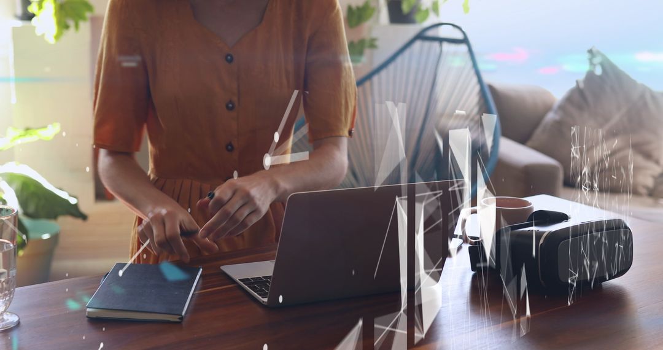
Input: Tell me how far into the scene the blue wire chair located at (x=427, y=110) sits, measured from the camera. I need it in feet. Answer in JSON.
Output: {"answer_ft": 9.4}
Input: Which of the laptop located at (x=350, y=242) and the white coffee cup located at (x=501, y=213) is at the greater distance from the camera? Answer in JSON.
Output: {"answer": "white coffee cup"}
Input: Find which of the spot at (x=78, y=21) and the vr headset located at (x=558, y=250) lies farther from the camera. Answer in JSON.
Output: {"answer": "spot at (x=78, y=21)"}
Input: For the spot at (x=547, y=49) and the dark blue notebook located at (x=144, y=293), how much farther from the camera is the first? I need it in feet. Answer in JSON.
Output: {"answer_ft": 6.8}
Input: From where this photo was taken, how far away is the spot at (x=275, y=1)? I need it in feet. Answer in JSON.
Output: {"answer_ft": 6.0}
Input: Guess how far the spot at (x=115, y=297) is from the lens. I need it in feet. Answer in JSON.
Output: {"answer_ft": 4.3}
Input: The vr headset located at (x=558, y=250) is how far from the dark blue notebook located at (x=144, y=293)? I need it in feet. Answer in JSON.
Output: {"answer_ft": 2.0}
